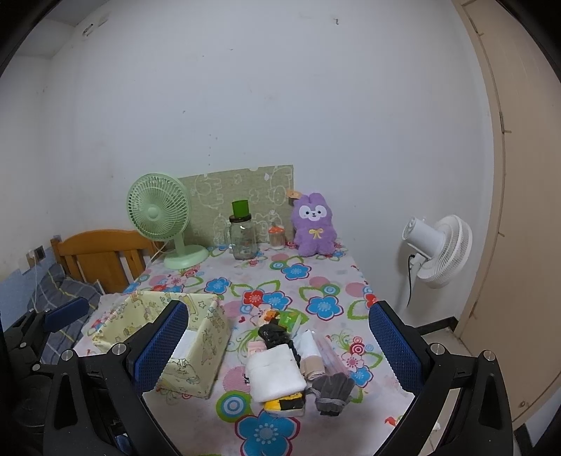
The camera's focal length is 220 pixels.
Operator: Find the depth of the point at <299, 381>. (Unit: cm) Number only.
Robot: 23.5
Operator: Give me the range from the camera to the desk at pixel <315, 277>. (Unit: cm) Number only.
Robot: 56.4
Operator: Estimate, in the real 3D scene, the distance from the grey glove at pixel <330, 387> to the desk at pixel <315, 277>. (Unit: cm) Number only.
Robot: 34.9
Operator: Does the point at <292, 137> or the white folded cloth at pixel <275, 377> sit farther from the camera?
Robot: point at <292, 137>
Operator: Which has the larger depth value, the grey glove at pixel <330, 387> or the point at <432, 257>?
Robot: point at <432, 257>
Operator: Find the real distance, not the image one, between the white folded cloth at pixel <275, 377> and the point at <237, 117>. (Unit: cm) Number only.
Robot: 76.1
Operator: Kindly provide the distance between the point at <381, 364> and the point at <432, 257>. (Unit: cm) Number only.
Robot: 55.6
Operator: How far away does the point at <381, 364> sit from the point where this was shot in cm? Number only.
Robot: 28.2
